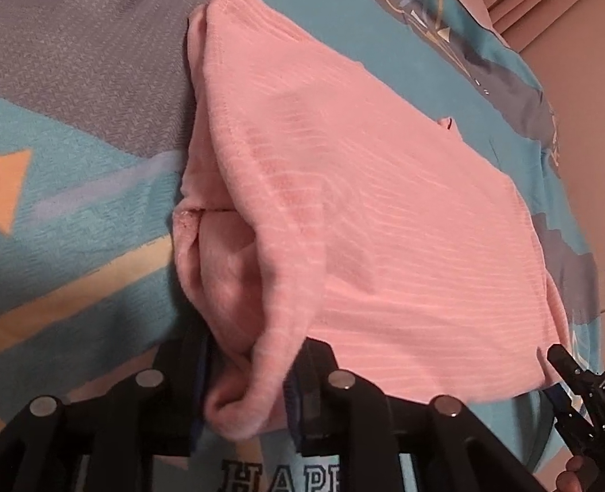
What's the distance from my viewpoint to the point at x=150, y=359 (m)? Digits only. 0.103
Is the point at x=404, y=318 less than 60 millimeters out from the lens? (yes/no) no
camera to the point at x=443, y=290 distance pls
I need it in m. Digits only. 0.186
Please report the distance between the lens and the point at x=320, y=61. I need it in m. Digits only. 0.210
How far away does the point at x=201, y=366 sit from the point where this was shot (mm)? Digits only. 85
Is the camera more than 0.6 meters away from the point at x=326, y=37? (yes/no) no
